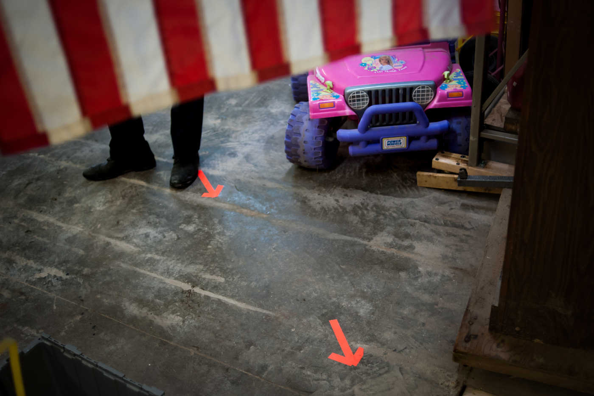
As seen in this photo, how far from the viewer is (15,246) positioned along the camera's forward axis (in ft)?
11.7

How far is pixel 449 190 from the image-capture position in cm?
374

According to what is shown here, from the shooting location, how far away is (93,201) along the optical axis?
13.2ft

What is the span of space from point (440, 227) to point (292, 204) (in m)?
1.17

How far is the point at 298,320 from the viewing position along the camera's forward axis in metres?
2.72

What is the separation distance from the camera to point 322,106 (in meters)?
3.70

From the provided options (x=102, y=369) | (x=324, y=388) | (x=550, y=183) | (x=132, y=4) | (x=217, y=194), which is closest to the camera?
(x=132, y=4)

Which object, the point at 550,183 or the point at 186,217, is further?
the point at 186,217

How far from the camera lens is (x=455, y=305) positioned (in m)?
2.73

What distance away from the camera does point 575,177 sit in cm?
145

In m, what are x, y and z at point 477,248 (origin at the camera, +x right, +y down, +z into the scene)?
(1.24, 0.35, 3.13)

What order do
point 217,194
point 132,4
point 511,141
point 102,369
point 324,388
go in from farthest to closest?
point 217,194 > point 511,141 > point 324,388 > point 102,369 > point 132,4

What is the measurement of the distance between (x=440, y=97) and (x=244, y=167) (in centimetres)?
186

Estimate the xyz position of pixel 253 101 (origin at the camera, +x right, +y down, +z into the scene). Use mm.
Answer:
(-527, -1180, 5578)

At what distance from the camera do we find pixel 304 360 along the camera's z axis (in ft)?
8.14

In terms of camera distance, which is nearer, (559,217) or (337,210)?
(559,217)

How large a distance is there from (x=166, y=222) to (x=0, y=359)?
145 centimetres

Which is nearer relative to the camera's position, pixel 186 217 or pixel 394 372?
pixel 394 372

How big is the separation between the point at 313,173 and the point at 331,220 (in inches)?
29.5

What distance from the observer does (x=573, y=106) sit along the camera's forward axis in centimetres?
134

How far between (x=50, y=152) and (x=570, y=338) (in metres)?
4.84

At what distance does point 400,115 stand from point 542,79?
2.38 metres

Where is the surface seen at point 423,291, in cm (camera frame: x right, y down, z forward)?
(79, 58, 284)
